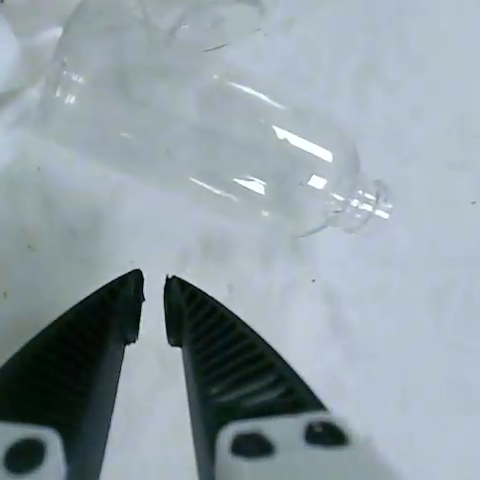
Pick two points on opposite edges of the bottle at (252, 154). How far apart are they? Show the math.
Actual size ≈ 14.4 cm
Edge pixels: (55, 56), (379, 218)
Size in the image = √((379 - 55)² + (218 - 56)²) = 362 px
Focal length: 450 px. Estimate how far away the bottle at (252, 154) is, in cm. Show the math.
Distance = focal length × actual size / size in the image = 450 × 14.4 / 362 = 17.9 cm
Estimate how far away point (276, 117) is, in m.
0.18
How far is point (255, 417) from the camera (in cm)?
8.3
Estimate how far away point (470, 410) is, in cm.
20.3
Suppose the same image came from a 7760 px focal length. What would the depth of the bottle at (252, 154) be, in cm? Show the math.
Distance = focal length × actual size / size in the image = 7760 × 14.4 / 362 = 308.7 cm
